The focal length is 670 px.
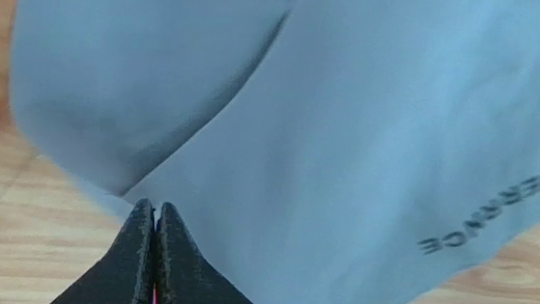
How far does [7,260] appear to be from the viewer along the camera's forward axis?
7.46 inches

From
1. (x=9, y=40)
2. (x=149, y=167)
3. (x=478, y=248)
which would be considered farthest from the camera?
(x=478, y=248)

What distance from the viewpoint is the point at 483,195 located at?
24.6 centimetres

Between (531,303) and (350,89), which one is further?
(531,303)

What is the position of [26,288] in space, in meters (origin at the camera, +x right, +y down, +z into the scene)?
(-0.074, 0.042, 0.196)

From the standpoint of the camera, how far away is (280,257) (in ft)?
0.74

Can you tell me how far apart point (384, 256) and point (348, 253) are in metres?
0.01

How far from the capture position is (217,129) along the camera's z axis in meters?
0.20

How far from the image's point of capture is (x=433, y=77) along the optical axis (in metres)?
0.21

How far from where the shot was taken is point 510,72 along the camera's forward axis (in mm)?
224

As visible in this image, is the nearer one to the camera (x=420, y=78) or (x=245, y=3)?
(x=245, y=3)

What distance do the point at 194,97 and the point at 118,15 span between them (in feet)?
0.11

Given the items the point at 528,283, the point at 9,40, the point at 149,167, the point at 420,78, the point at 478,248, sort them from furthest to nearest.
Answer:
the point at 528,283
the point at 478,248
the point at 420,78
the point at 149,167
the point at 9,40

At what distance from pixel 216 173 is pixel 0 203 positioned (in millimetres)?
63

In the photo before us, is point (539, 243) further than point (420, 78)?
Yes

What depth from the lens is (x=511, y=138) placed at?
0.24 metres

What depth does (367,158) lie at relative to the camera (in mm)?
220

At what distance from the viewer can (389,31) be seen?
7.90 inches

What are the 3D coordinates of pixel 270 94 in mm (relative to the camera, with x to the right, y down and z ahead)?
(-1, -17, 196)

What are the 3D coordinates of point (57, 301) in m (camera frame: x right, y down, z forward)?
(-0.028, 0.020, 0.087)

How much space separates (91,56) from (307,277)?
11.0 cm

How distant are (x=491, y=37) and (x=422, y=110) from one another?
0.03 metres

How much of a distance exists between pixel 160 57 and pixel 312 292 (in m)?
0.10
